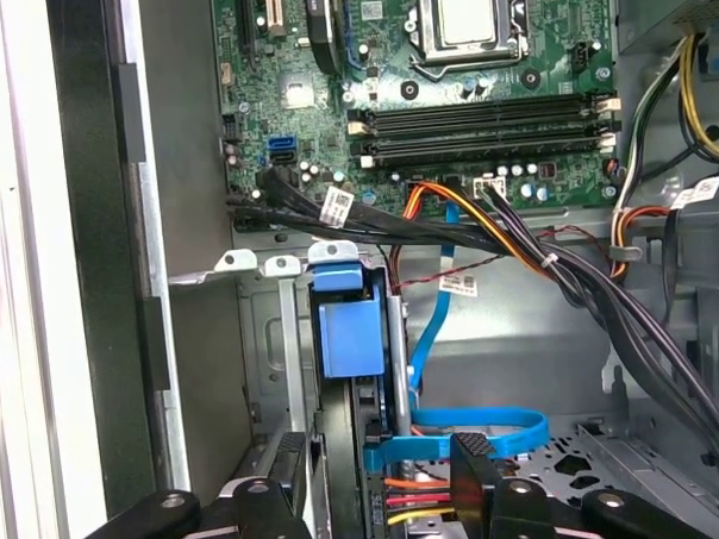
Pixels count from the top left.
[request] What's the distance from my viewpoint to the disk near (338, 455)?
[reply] 0.172 meters
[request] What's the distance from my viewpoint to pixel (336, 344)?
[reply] 0.165 meters
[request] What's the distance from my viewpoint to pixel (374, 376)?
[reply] 0.170 meters
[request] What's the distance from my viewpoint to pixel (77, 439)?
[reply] 0.339 meters
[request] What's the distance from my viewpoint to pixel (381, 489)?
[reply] 0.165 meters
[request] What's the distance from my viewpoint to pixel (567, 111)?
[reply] 0.288 meters
